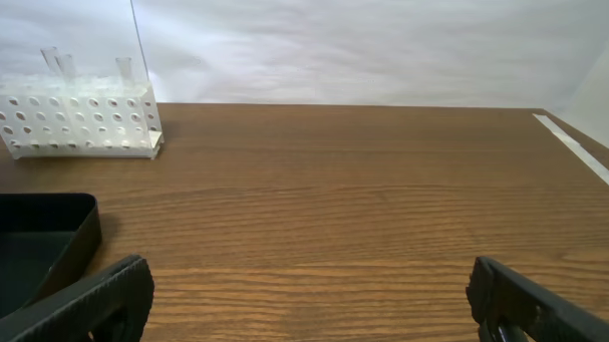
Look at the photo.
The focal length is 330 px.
> Please identify which of point (254, 314) and point (554, 237) is nearest the camera.
point (254, 314)
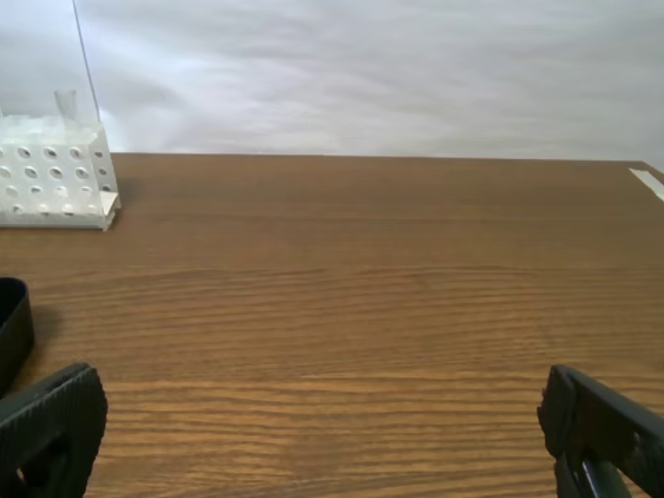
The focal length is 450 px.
> Please identify which of point (125, 126) and point (486, 291) is nearest the camera.
point (486, 291)
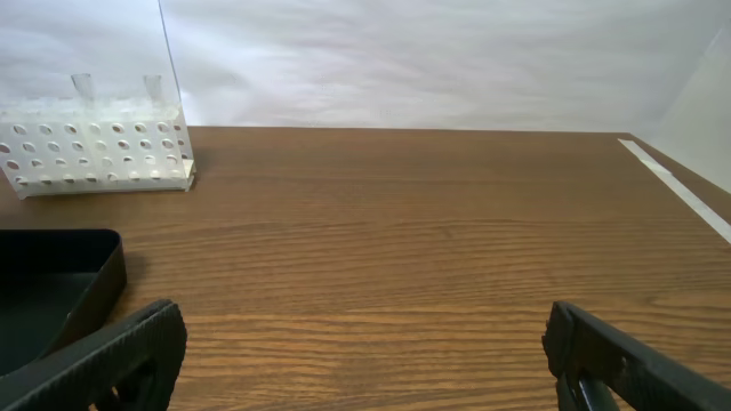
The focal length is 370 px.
> Please identify which of point (274, 239) and point (683, 125) is nearest the camera.
point (274, 239)
